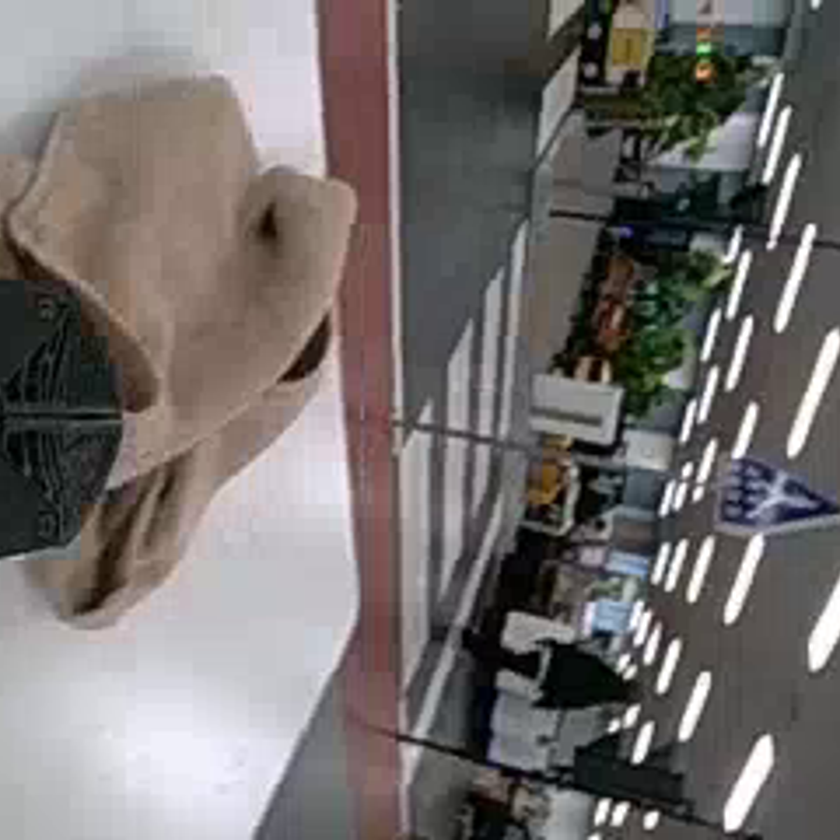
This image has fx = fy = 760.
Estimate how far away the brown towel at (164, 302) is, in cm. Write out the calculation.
Physical span ~ 22.1 cm
Edge pixels: (91, 98), (228, 477)
Apparent span = sqrt((228 - 91)**2 + (477 - 98)**2) = 403 px
Depth = focal length * physical span / apparent span = 760 * 22.1 / 403 = 41.7 cm
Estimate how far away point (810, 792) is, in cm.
494.7
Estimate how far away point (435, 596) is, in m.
5.63
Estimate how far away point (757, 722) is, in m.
6.38
